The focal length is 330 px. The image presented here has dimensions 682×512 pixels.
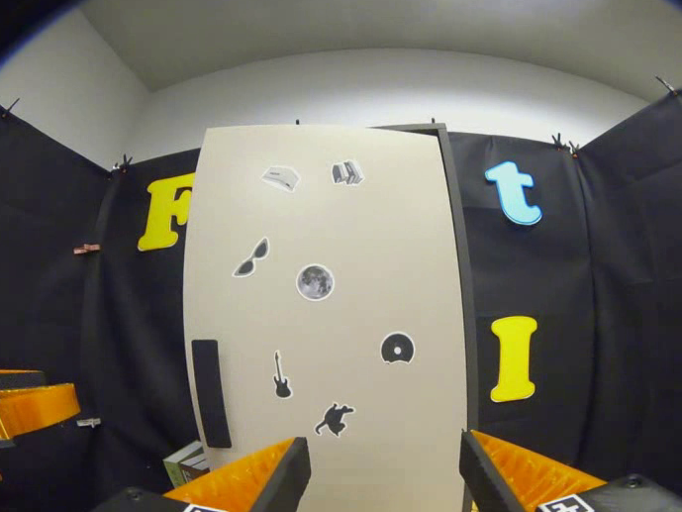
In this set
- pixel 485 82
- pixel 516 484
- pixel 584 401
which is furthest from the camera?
pixel 485 82

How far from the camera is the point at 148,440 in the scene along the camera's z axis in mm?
657

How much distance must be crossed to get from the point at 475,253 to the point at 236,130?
0.805 meters

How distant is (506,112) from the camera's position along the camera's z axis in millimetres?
1198

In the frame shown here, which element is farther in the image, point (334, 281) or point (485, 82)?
point (485, 82)

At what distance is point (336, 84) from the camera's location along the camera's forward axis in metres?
1.197

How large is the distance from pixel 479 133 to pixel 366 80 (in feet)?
1.843

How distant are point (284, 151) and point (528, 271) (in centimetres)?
89.0

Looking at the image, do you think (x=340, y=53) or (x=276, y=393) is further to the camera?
(x=340, y=53)

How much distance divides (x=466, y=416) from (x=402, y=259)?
26.2 centimetres

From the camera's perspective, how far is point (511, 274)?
93.1 cm

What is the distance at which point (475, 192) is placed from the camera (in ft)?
3.236

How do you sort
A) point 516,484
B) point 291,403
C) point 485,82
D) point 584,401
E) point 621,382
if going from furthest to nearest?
point 485,82, point 584,401, point 621,382, point 291,403, point 516,484

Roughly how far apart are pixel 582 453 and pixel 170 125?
2.122 metres

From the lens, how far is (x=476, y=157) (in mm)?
1028

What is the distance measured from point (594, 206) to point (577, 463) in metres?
1.186

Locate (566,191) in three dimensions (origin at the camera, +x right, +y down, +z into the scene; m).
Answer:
(0.855, -0.317, 0.983)

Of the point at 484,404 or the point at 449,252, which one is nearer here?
the point at 449,252

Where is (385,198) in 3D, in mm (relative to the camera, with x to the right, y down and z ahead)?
(60, -91, 427)

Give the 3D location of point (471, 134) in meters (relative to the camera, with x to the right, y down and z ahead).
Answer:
(0.480, -0.547, 1.066)

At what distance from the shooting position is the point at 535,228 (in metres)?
0.951

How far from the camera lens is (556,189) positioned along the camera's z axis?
98.7 centimetres

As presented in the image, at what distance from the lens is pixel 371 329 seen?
1.257 feet
